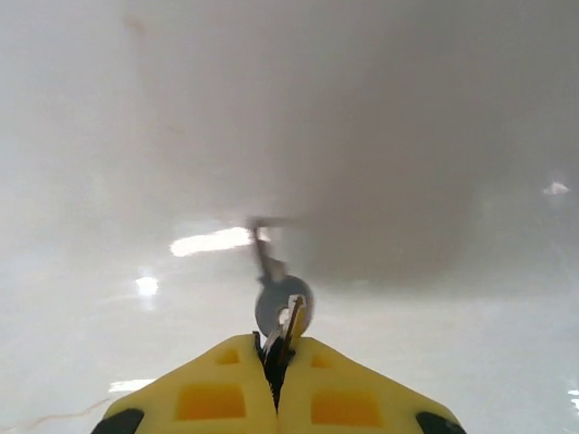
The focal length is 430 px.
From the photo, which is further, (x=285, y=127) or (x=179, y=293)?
(x=179, y=293)

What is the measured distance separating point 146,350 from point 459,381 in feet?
0.30

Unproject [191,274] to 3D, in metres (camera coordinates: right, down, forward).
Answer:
(-0.027, 0.016, 0.116)

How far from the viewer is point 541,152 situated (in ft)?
0.28

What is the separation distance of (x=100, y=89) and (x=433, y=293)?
9.2 centimetres

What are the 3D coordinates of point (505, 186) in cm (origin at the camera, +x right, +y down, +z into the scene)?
(4.5, -0.6, 9.0)

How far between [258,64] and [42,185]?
6.9cm

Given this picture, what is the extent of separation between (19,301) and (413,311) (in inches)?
4.77

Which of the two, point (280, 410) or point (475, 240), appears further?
point (475, 240)

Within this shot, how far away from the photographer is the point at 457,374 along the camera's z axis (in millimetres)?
114

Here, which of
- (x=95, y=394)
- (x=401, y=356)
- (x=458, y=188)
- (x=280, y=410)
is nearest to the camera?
(x=280, y=410)

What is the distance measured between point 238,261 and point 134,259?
0.101 ft

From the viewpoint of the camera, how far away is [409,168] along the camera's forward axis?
92 mm

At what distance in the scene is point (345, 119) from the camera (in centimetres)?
9.0

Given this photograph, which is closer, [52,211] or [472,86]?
[472,86]

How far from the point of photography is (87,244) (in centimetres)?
11.8

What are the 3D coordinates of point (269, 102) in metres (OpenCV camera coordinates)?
(-0.004, -0.025, 0.092)

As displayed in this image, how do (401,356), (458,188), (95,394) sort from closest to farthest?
(458,188), (401,356), (95,394)

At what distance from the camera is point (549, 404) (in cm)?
11.3

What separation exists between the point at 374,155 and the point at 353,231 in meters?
0.02

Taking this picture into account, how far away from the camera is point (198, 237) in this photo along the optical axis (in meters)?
0.11

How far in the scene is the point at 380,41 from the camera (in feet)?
0.27

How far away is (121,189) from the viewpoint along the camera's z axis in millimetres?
108
